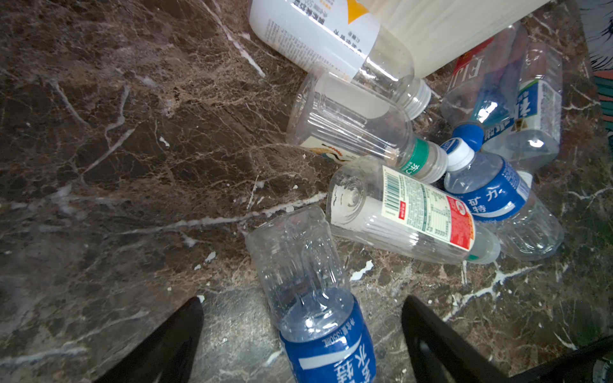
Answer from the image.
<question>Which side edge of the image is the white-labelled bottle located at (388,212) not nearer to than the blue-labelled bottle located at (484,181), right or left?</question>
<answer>right</answer>
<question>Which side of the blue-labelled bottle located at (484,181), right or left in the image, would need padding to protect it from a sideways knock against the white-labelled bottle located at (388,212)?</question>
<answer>left</answer>
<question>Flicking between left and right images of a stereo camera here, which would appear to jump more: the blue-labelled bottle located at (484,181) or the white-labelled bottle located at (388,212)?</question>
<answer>the white-labelled bottle</answer>
